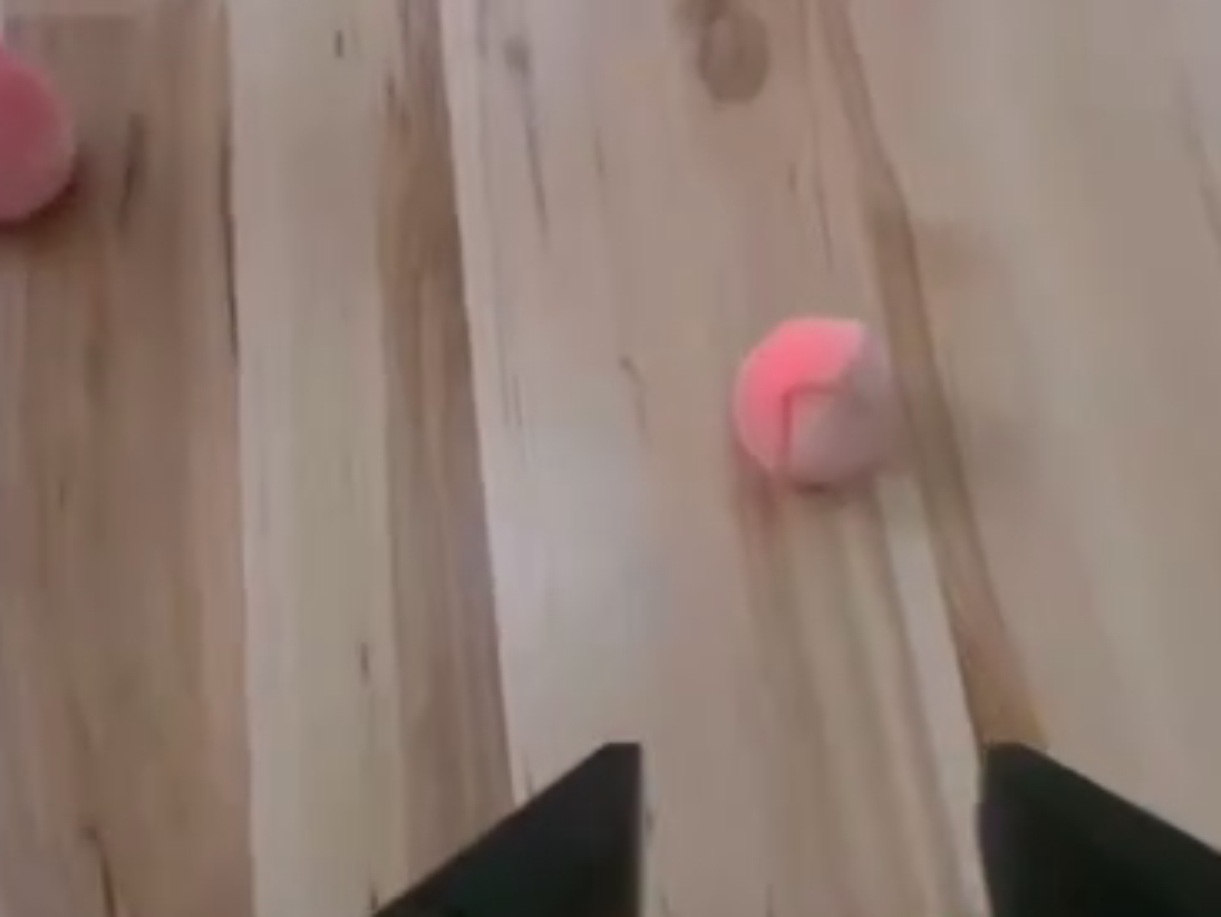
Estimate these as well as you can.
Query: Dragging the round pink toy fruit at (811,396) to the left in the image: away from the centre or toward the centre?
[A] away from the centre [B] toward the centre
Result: B
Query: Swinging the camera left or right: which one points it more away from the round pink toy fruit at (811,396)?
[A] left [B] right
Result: A
